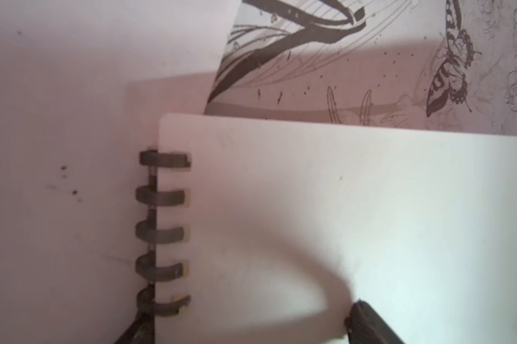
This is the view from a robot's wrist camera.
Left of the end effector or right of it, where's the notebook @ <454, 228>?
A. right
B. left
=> A
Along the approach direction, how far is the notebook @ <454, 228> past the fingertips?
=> 0.020 meters.
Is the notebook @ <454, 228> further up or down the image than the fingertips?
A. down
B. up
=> B
